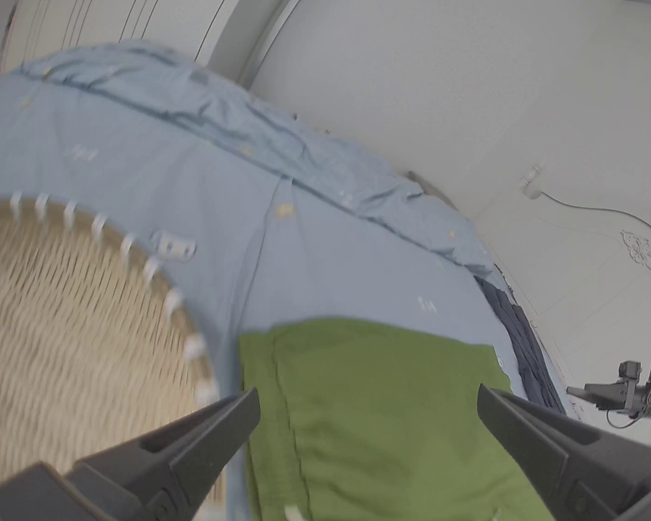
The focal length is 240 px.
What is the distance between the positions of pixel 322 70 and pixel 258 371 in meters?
1.501

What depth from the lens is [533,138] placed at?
3.314 ft

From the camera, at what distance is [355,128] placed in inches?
53.41

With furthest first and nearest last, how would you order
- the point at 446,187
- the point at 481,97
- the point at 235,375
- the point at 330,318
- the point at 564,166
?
the point at 446,187 → the point at 481,97 → the point at 564,166 → the point at 330,318 → the point at 235,375

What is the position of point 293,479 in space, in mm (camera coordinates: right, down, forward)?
(-27, 142, 122)

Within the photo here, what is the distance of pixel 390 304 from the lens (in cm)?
35.4

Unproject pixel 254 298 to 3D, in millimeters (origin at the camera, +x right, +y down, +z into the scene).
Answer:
(-74, 39, 245)

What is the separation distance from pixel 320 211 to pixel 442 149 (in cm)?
140.7

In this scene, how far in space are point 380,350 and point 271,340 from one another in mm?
129

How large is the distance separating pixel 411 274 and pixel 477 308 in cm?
24.7

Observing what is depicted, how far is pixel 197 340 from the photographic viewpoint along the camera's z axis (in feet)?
0.394

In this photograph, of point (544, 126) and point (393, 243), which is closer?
point (393, 243)

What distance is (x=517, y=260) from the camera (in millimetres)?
908

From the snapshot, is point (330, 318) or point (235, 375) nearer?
point (235, 375)

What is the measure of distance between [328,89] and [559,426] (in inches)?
61.69

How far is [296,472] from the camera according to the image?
0.414 feet

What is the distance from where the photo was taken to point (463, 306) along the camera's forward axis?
49.2cm

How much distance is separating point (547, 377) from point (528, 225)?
0.778 m

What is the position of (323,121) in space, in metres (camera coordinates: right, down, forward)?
(-0.033, -0.835, 1.336)

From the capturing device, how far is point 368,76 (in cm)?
115.8

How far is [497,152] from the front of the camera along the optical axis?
1284 mm

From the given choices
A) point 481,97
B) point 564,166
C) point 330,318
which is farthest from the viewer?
point 481,97

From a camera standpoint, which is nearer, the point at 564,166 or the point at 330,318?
the point at 330,318
